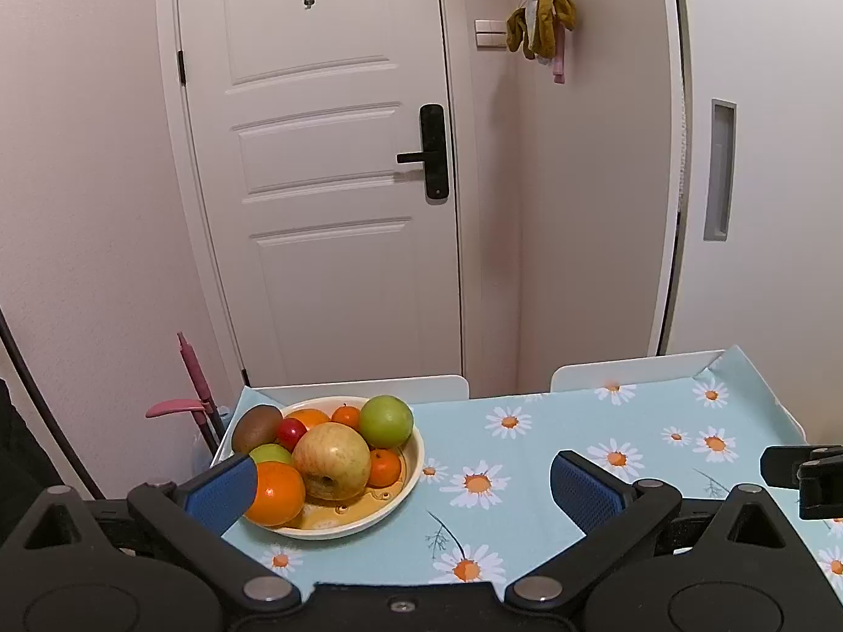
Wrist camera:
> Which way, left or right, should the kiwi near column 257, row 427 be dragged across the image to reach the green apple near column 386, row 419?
right
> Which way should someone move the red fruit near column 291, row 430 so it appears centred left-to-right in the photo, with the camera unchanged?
right
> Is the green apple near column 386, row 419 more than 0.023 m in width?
yes
